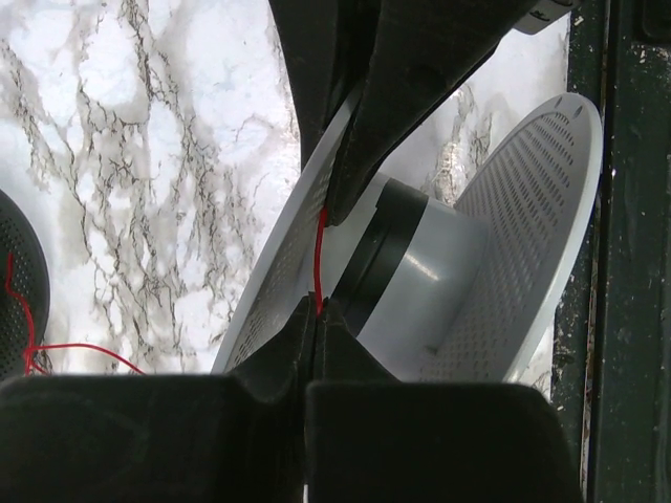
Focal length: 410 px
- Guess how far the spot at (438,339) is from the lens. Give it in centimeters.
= 15.7
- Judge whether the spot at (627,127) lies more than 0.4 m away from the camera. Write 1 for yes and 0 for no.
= 0
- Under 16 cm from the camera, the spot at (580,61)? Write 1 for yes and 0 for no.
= 0
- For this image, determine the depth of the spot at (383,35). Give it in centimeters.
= 7.2
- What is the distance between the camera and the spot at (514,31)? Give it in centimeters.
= 29.9
